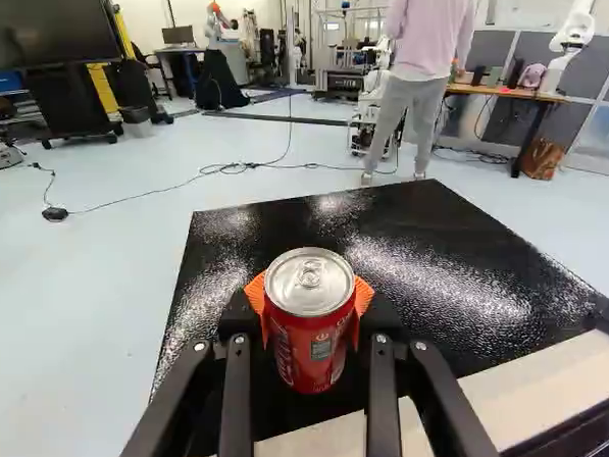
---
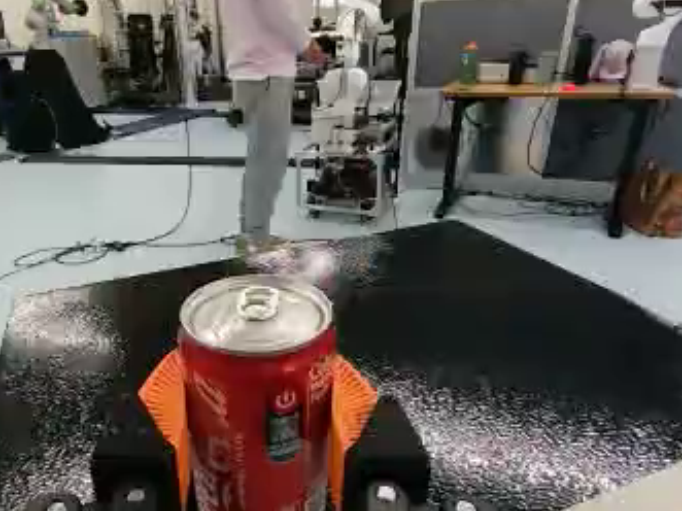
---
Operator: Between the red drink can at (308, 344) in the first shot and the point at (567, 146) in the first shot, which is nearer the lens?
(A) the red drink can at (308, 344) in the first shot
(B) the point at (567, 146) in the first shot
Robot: (A)
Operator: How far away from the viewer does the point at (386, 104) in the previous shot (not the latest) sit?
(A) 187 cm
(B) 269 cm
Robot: (A)
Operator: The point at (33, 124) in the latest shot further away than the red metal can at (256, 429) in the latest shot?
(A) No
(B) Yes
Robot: (B)
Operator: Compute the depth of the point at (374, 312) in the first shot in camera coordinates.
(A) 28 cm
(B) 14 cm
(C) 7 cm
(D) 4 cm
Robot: (B)
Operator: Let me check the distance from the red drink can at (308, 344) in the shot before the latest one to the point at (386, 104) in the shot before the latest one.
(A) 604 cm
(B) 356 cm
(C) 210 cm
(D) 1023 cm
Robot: (C)
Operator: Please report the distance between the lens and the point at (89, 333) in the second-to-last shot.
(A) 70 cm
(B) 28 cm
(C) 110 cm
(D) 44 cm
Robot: (C)
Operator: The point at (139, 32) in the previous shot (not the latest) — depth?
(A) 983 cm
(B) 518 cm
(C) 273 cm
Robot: (B)
